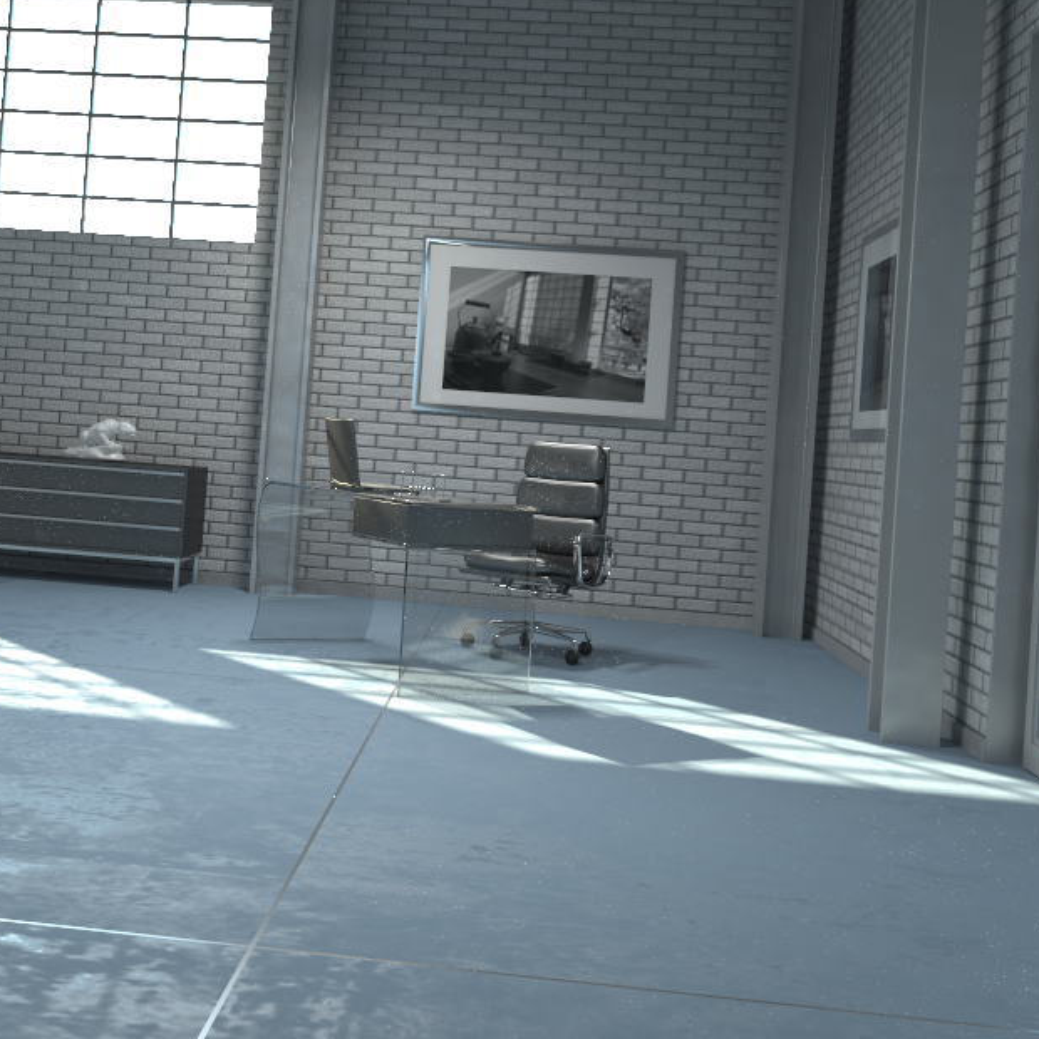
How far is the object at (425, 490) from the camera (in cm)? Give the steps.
Opposite edges: (393, 497), (453, 498)
Real size ≈ 22.9 cm
Size in pixels = √((453 − 393)² + (498 − 497)²) = 60 px
Focal length ≈ 1490 px
Distance = focal length × real size / size in pixels = 1490 × 22.9 / 60 = 568.7 cm
